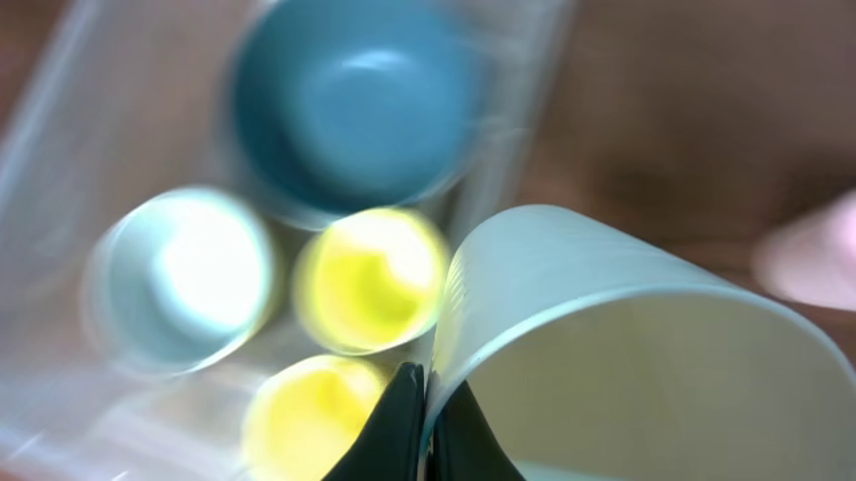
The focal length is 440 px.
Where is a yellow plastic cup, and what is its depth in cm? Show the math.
Location: (372, 266)
Edges: (350, 216), (393, 344)
Apparent size = sqrt((393 - 350)**2 + (344 - 216)**2) = 135 px
True size ~ 7.4 cm
Distance from the camera = focal length * true size / apparent size = 440 * 7.4 / 135 = 24.1 cm
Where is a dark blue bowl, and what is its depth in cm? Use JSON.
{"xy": [357, 82], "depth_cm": 35.2}
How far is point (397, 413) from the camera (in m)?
0.073
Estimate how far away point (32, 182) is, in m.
0.394
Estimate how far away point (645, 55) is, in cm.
37.3
